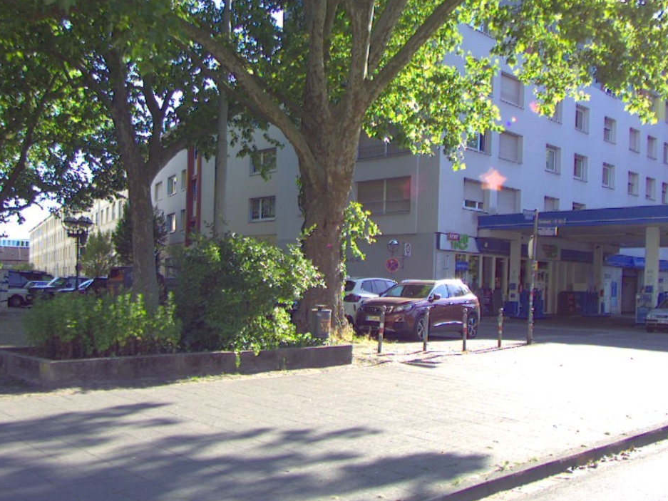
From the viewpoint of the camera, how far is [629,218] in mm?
31586

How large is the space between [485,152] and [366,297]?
19227 mm

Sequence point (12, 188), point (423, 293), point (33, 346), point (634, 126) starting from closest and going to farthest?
1. point (33, 346)
2. point (423, 293)
3. point (12, 188)
4. point (634, 126)

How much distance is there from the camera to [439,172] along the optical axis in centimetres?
3363

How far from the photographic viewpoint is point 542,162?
40.9m

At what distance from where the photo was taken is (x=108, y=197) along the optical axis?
3335cm

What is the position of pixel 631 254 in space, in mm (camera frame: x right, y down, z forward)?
(19327, 338, 50024)

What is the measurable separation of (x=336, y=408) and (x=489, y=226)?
95.1 ft

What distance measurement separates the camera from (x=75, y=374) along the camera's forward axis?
8344mm

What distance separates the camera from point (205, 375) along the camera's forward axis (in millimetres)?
9702

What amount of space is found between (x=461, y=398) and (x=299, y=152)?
7728 mm

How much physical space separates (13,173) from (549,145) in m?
28.3

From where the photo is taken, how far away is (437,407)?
835 cm

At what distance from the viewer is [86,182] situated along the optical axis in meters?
34.2

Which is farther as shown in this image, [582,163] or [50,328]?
[582,163]

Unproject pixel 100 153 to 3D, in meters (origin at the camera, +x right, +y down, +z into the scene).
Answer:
(-11.12, -4.48, 32.96)

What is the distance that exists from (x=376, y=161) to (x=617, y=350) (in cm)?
2012

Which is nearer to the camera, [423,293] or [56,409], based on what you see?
[56,409]

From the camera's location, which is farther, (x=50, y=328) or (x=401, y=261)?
(x=401, y=261)

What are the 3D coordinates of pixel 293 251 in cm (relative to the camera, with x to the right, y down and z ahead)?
(-71, 1, 1207)

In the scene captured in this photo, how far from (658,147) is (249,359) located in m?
50.7

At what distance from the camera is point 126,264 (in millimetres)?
23102

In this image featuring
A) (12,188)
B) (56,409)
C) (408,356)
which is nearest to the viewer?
(56,409)
